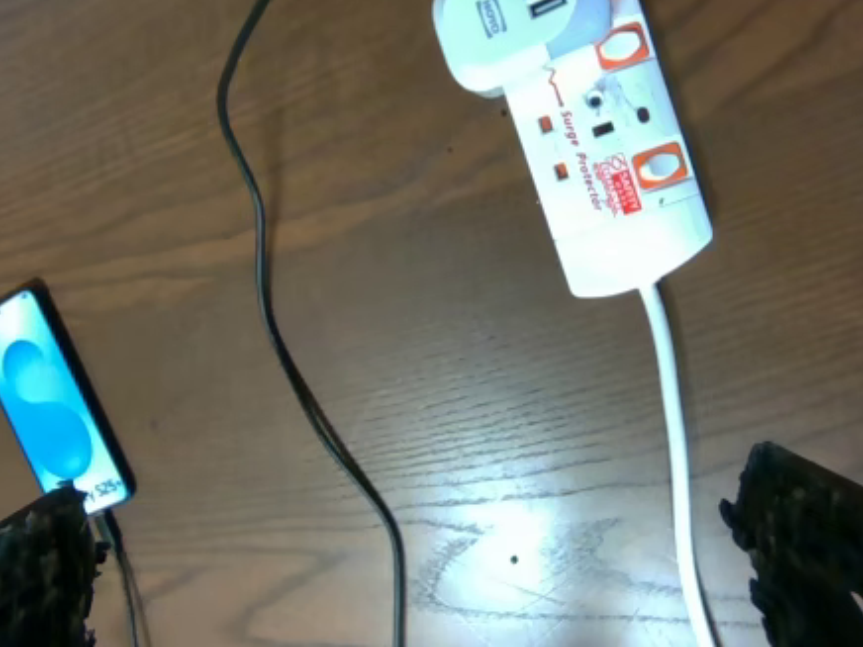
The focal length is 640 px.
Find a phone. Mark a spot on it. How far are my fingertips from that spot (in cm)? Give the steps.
Where the fingertips would meet: pixel (388, 523), depth: about 9.5 cm
Phone: pixel (20, 339), depth: about 43.4 cm
Forward = object depth - fingertip depth = 43.4 - 9.5 = 33.9 cm
Right of the fingertips: about -25.1 cm
Down from the fingertips: about 0.0 cm
Total distance = sqrt(forward^2 + right^2 + down^2) = sqrt(33.9^2 + (-25.1)^2 + 0.0^2) = 42.2 cm
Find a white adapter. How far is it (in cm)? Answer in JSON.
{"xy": [551, 46], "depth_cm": 25.1}
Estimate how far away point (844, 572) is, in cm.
6.8
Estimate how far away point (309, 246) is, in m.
0.362
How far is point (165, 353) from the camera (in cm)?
40.7
